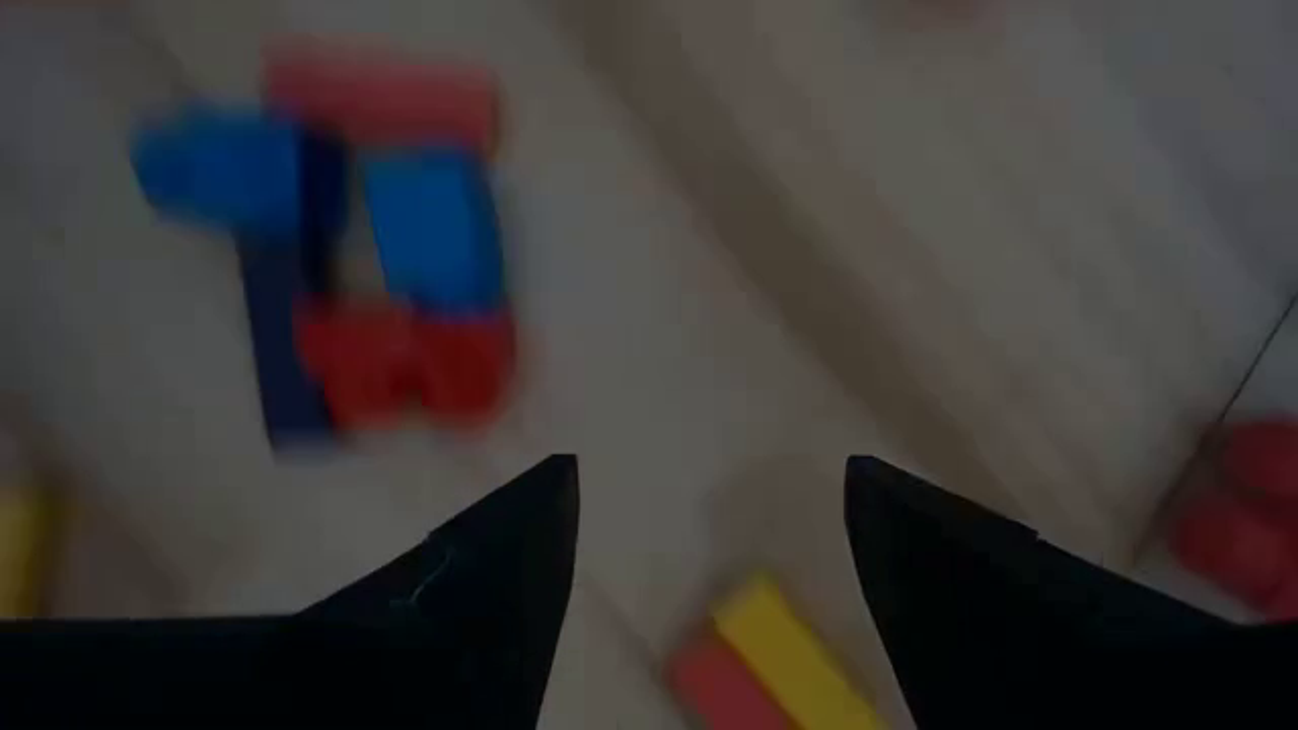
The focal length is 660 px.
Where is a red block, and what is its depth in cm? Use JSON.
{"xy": [390, 102], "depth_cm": 21.8}
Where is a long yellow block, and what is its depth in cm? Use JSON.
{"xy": [773, 639], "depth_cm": 23.2}
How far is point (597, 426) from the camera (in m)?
0.241
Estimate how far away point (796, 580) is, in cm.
24.4
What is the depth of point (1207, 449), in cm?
23.6
